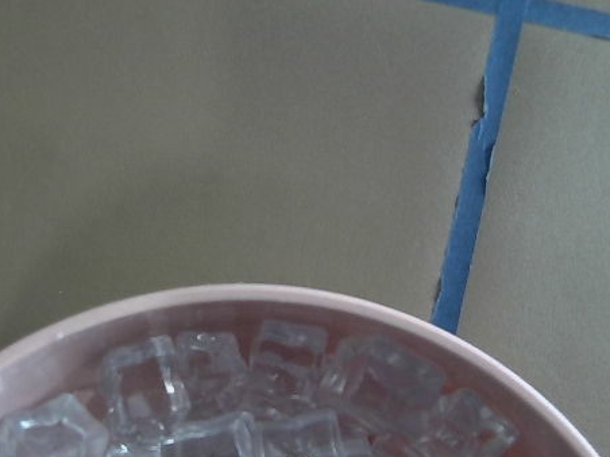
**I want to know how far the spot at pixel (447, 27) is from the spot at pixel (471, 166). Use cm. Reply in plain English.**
Approximately 5.4 cm.

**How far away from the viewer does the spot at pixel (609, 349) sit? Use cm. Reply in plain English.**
24.5 cm or so.

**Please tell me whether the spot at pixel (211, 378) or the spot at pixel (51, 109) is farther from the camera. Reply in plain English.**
The spot at pixel (51, 109), I'd say.

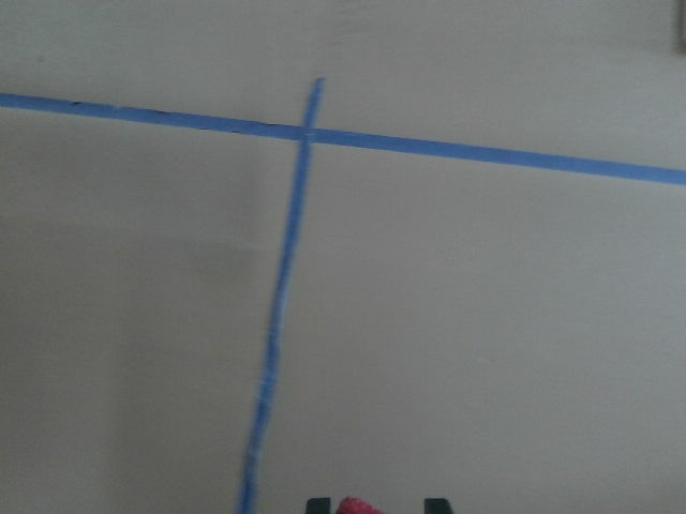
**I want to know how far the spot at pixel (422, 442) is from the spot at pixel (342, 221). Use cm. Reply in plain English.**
Approximately 15.3 cm.

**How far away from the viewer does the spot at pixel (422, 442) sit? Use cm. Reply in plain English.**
32.0 cm or so.

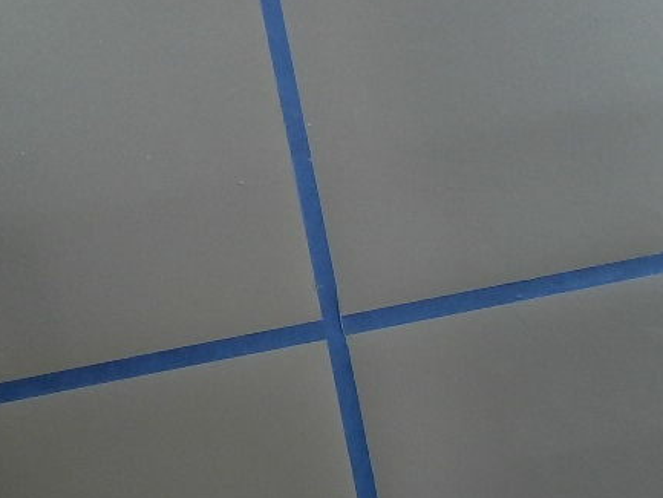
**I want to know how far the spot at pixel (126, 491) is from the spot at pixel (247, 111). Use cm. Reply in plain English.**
Approximately 19.6 cm.

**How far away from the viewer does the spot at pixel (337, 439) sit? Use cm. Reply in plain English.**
34.6 cm or so.

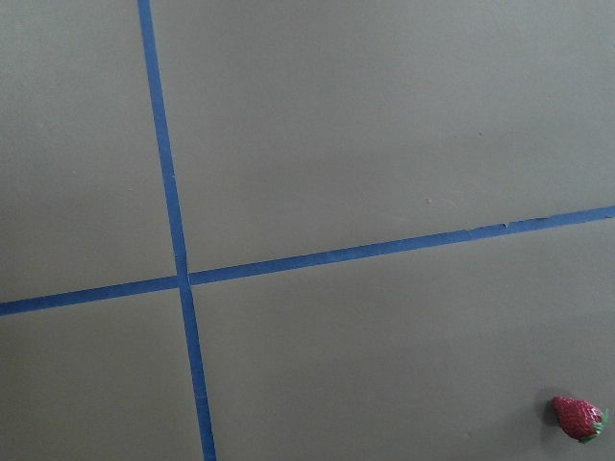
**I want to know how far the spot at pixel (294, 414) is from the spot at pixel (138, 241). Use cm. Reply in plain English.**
Approximately 18.7 cm.

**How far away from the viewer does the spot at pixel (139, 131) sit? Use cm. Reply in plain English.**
36.4 cm or so.

